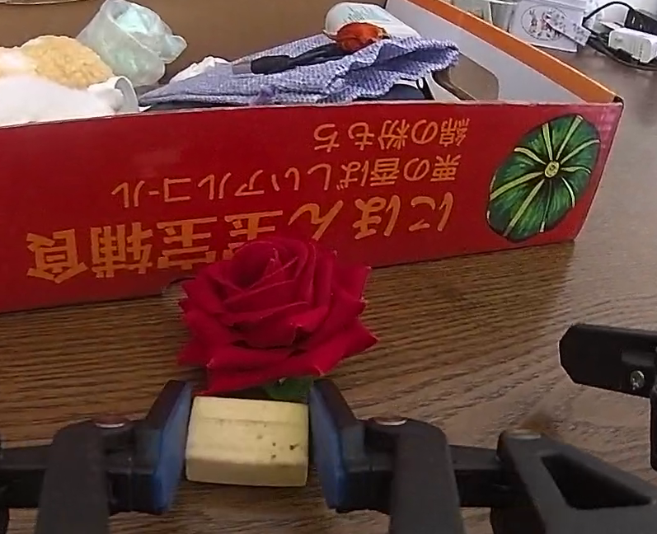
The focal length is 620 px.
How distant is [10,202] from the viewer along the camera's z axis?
0.17m

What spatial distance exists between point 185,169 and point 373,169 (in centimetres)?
6.4

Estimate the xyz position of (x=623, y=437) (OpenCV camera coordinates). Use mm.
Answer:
(99, 57, 183)

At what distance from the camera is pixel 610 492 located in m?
0.08

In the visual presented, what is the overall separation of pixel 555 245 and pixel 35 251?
0.22 metres

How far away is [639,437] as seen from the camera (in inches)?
7.21

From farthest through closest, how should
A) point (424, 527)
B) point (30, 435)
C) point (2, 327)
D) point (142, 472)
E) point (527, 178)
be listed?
point (527, 178)
point (2, 327)
point (30, 435)
point (142, 472)
point (424, 527)

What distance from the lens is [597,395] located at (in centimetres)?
19.9

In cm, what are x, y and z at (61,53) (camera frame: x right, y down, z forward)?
(-13.0, -10.5, 27.0)

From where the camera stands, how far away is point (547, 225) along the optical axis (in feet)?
0.86

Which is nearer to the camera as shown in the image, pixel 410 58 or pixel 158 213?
pixel 158 213

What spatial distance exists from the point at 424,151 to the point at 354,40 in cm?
7.6

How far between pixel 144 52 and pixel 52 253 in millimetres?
178

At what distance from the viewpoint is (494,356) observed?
0.685ft

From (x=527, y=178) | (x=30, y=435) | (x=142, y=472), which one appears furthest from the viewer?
(x=527, y=178)

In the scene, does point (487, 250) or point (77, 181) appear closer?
point (77, 181)

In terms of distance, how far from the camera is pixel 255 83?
0.24 m

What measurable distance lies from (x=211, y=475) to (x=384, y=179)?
0.12 metres

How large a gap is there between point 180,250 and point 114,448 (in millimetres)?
111

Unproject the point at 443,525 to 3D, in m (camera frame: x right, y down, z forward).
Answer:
(0.015, 0.033, 0.073)

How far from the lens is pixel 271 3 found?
0.38 m

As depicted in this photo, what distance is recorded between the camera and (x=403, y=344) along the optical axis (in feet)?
0.69
